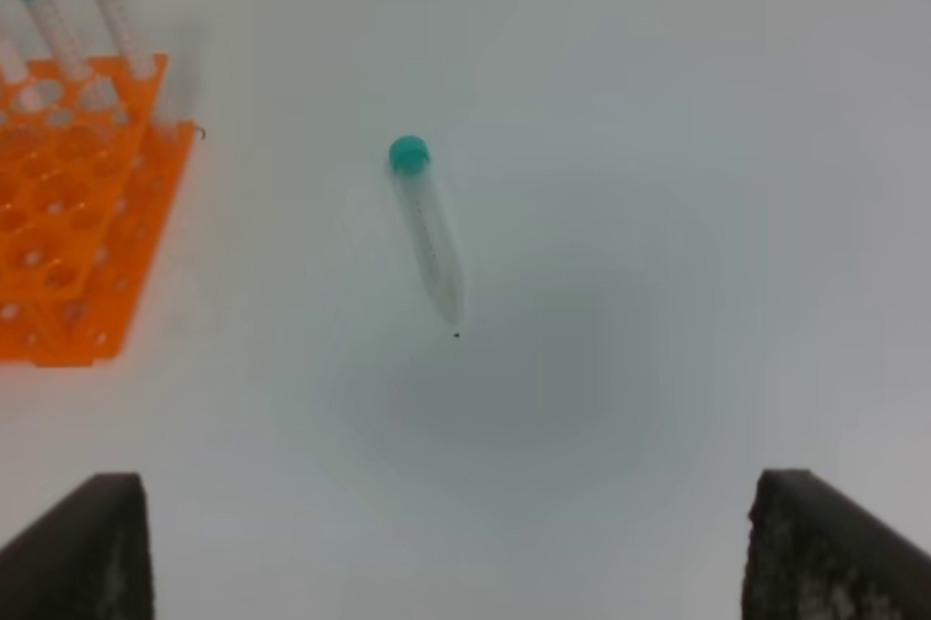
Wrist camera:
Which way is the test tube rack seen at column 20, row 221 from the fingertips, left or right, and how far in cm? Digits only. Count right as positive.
-18.8
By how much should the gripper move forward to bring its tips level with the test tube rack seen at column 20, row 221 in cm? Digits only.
36.1
